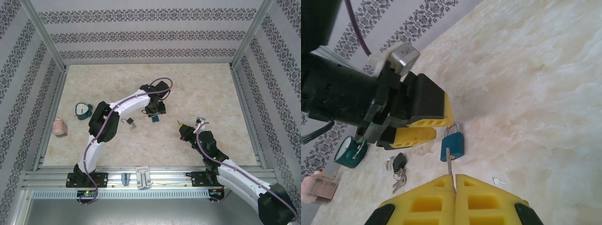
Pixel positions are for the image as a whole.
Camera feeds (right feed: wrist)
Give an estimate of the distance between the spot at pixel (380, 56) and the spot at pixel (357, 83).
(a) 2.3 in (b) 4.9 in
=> a
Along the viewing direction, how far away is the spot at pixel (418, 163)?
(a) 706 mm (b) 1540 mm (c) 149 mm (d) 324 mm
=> d
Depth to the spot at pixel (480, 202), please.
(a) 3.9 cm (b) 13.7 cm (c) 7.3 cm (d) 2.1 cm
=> c
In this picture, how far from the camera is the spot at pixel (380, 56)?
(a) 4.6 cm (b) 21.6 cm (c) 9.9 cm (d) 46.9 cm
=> b
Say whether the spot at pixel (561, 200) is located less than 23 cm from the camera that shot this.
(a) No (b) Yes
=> b
